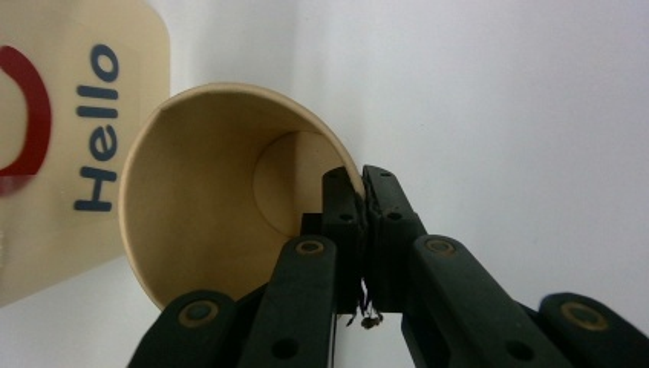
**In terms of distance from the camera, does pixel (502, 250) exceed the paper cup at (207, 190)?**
yes

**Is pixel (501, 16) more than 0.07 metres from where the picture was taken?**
yes

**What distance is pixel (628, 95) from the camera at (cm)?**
approx. 15.1 centimetres

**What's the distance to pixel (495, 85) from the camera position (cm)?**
approx. 15.9 centimetres

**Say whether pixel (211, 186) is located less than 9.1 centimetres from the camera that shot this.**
no

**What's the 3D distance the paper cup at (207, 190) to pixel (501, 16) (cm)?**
approx. 15.6 centimetres

